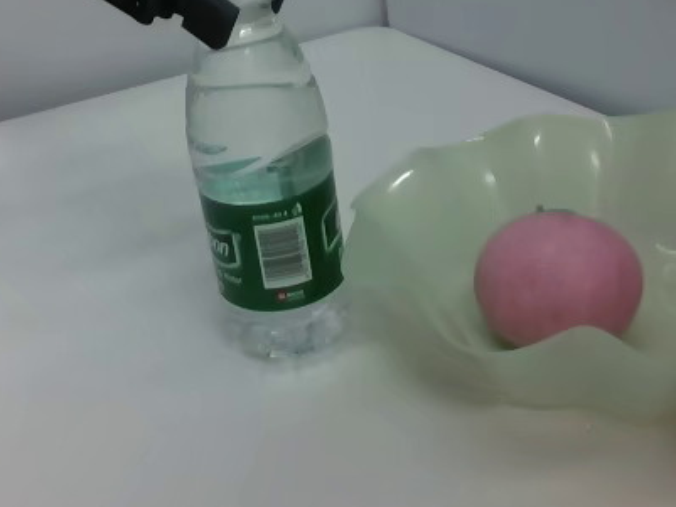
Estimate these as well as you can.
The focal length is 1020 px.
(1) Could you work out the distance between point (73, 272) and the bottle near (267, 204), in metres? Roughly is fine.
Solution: 0.19 metres
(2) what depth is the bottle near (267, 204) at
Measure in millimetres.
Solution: 419 millimetres
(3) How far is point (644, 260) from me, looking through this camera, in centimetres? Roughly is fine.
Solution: 50 centimetres
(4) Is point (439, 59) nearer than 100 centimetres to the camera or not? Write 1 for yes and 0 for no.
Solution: 1
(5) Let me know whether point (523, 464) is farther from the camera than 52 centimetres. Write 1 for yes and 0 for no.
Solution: 0
